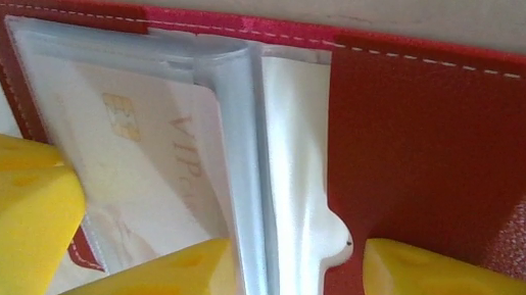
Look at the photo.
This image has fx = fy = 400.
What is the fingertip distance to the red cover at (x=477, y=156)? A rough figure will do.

47 millimeters

